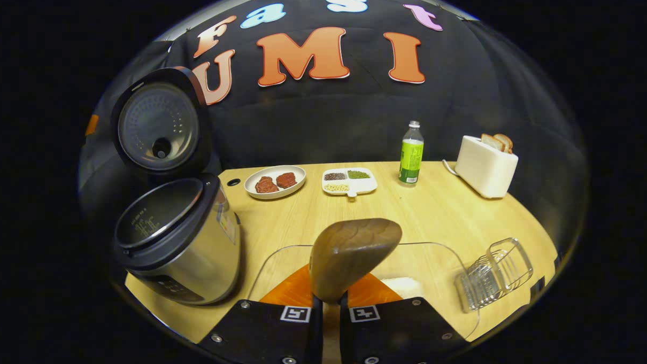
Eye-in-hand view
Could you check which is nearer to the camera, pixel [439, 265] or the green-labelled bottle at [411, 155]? Pixel [439, 265].
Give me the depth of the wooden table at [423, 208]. 370 mm.
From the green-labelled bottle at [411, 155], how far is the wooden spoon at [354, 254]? 447 mm.
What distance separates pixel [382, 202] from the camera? 422 mm.
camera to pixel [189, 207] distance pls 176 mm.
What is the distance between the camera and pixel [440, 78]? 466 mm.
